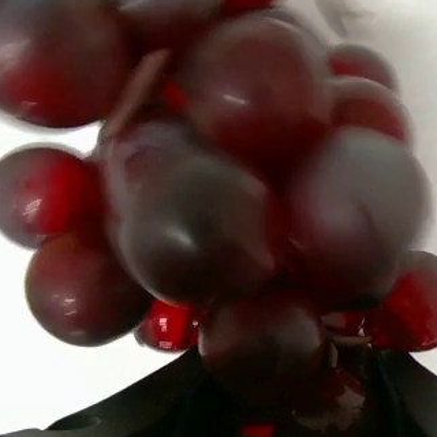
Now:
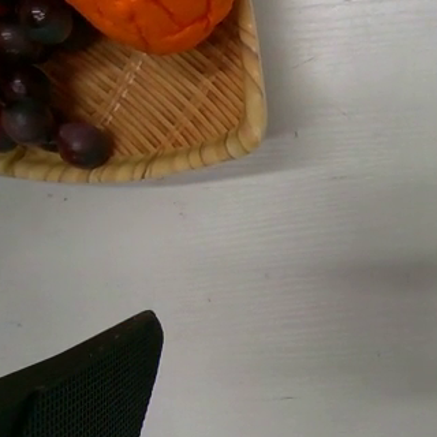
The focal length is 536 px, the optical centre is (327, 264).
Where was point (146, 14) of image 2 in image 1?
out of view
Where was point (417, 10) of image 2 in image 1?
out of view
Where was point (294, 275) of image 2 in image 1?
hidden
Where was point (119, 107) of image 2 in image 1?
out of view
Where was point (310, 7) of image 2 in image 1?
out of view
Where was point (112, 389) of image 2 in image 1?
on the gripper
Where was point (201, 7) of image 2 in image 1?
out of view
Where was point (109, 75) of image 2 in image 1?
out of view
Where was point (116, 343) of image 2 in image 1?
on the gripper
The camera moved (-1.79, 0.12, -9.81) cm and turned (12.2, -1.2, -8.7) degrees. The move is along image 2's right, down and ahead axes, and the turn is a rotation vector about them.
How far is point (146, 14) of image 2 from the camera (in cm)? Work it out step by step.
Same point in image 1: out of view, so can't triangulate
Depth ≈ 17.0 cm
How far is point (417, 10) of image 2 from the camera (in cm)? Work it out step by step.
Same point in image 1: out of view, so can't triangulate
Depth ≈ 25.1 cm
